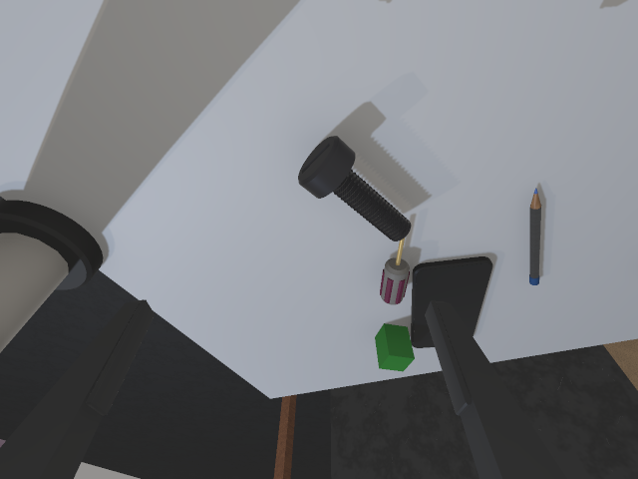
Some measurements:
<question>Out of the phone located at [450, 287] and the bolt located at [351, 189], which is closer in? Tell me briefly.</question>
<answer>That's the bolt.</answer>
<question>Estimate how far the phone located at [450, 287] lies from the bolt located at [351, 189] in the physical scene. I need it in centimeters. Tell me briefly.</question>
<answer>About 15.9 cm, straight-line.</answer>
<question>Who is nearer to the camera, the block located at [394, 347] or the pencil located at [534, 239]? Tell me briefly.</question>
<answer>The pencil.</answer>
